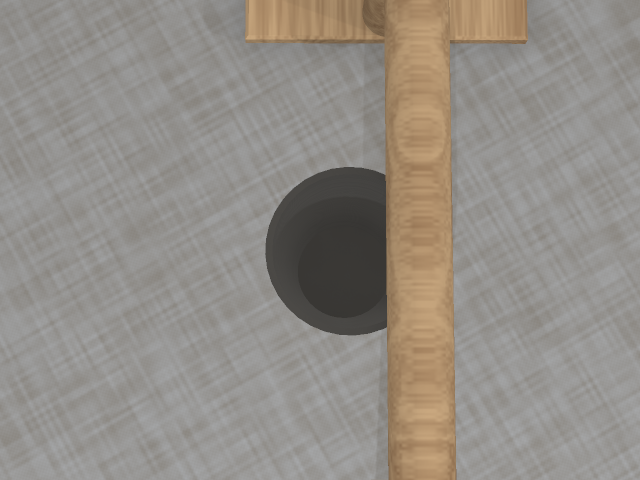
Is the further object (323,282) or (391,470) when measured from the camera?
(323,282)

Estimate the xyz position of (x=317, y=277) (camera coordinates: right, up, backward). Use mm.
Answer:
(-1, -18, -670)

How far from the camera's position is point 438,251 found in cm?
56.8

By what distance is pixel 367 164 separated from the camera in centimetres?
78.9

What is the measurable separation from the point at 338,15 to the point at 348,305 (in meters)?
0.20

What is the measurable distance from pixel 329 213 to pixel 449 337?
10.7 centimetres

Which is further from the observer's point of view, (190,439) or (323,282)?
(190,439)

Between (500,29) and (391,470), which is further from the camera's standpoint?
(500,29)

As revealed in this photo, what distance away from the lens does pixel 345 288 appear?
2.198ft

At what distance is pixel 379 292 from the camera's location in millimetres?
670

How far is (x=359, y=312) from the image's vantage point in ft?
2.19

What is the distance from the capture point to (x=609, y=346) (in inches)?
30.63

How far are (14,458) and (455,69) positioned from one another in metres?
0.33

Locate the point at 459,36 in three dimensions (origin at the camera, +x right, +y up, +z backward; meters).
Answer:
(0.079, 0.115, -0.788)

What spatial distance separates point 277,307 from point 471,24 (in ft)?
0.64

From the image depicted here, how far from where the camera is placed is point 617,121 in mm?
795

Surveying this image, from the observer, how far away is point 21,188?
0.78m
